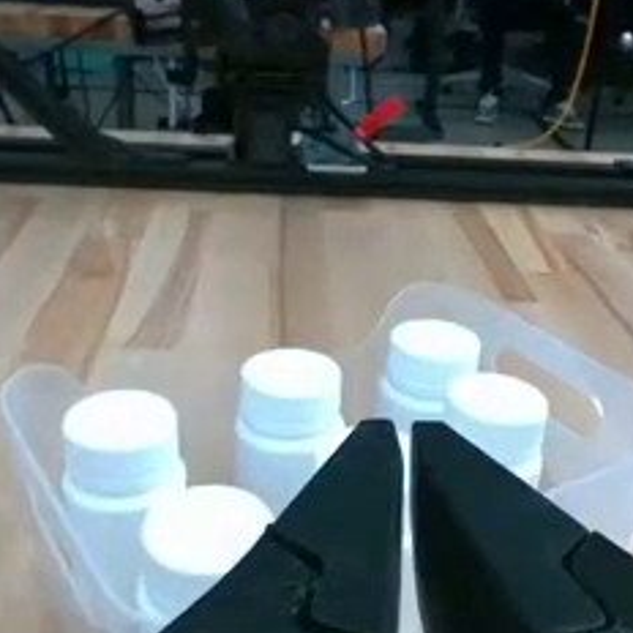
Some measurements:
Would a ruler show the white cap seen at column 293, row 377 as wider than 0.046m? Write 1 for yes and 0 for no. 0
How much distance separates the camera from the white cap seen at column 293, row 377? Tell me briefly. Looking through the camera, the white cap seen at column 293, row 377 is about 31.9cm away.
